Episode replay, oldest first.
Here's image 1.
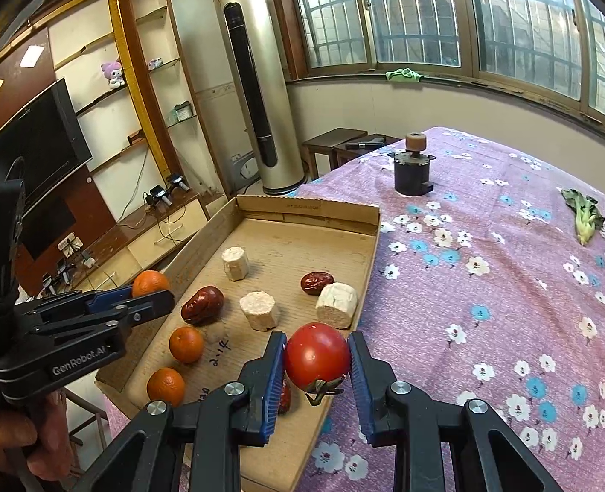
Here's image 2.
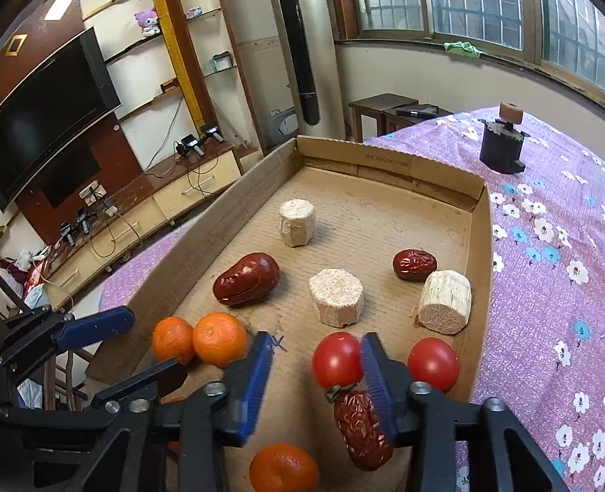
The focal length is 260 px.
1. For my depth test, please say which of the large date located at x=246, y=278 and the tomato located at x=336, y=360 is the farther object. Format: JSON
{"estimate": "large date"}
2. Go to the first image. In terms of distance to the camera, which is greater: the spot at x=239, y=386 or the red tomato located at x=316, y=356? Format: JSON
{"estimate": "red tomato located at x=316, y=356"}
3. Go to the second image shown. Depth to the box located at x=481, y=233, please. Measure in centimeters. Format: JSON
{"estimate_cm": 17}
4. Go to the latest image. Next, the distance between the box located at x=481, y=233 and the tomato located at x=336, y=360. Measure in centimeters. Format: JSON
{"estimate_cm": 15}
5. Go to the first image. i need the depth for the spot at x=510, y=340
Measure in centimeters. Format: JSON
{"estimate_cm": 17}
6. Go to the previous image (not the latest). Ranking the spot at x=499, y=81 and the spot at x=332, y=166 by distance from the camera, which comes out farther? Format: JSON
{"estimate": "spot at x=332, y=166"}
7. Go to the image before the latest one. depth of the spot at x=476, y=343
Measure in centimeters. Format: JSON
{"estimate_cm": 18}
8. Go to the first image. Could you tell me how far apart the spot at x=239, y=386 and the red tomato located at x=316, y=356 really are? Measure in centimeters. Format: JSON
{"estimate_cm": 3}
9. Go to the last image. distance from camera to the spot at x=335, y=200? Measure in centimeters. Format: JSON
{"estimate_cm": 24}
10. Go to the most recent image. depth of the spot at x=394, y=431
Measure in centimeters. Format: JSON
{"estimate_cm": 6}
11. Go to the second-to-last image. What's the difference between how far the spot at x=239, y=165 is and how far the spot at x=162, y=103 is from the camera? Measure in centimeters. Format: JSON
{"estimate_cm": 65}
